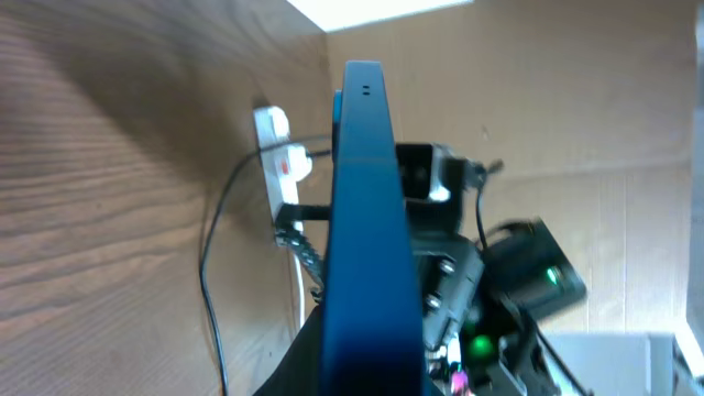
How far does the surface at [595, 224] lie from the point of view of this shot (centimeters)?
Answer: Its depth is about 81.3 cm.
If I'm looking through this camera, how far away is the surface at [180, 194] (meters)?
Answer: Somewhere near 0.352 m.
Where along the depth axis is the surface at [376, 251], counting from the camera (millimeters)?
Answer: About 66 mm from the camera.
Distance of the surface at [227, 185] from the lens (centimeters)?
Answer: 43.0 cm or so.
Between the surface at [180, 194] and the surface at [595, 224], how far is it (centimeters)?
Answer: The distance is about 86.1 cm.
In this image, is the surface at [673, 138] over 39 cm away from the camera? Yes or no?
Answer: yes
